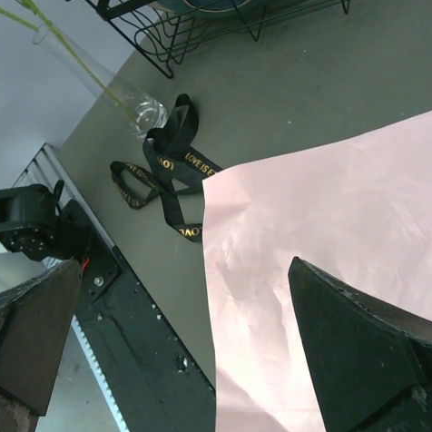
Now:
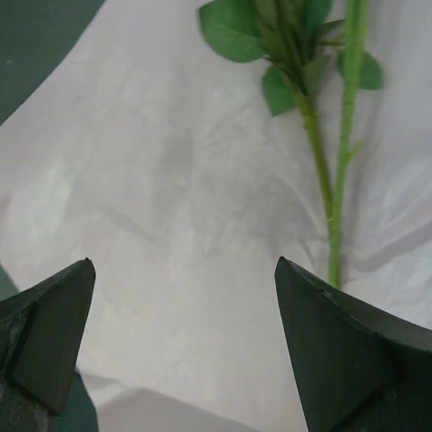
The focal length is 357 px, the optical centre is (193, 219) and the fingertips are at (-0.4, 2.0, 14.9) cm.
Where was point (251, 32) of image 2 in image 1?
out of view
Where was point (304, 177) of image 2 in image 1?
out of view
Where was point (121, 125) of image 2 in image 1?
[366, 204]
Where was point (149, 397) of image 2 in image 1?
[270, 426]
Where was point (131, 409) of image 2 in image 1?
[249, 426]
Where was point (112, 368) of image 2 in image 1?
[245, 380]
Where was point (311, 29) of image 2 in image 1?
out of view
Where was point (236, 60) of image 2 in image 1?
out of view
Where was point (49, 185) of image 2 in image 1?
[279, 217]
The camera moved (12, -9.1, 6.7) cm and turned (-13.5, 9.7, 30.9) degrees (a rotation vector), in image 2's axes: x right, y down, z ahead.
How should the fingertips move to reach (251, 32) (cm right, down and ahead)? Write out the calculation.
Same point in image 1: out of view, so can't triangulate
Estimated depth ≈ 21.9 cm
Right of the camera = (x - centre x) * depth / focal length = (251 - 193) * 21.9 / 357 = 3.6 cm
Down from the camera = (y - centre y) * depth / focal length = (32 - 219) * 21.9 / 357 = -11.5 cm
Offset = (right, down, depth) - fingertips = (3.6, -11.5, 21.9) - (-0.4, 2.0, 14.9) = (4.0, -13.5, 7.0) cm
Between the fingers? no
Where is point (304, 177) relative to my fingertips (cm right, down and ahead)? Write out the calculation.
Same point in image 1: out of view, so can't triangulate
Estimated depth ≈ 23.0 cm
Right of the camera = (x - centre x) * depth / focal length = (304 - 193) * 23.0 / 357 = 7.2 cm
Down from the camera = (y - centre y) * depth / focal length = (177 - 219) * 23.0 / 357 = -2.7 cm
Offset = (right, down, depth) - fingertips = (7.2, -2.7, 23.0) - (-0.4, 2.0, 14.9) = (7.6, -4.7, 8.1) cm
Between the fingers? no
